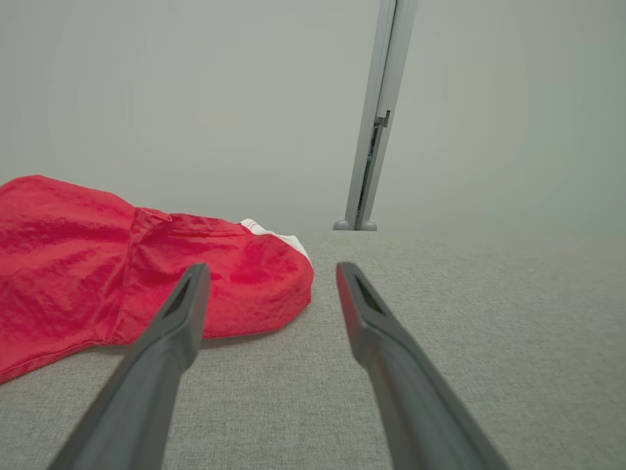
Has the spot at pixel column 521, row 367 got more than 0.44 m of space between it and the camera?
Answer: Nope.
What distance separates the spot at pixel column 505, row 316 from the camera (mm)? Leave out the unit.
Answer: 309
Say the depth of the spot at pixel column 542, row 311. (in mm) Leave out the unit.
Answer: 323
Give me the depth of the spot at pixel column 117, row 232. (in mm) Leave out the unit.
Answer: 251
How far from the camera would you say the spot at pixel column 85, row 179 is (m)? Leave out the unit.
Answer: 0.679
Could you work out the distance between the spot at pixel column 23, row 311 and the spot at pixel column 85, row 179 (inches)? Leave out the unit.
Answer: 22.8
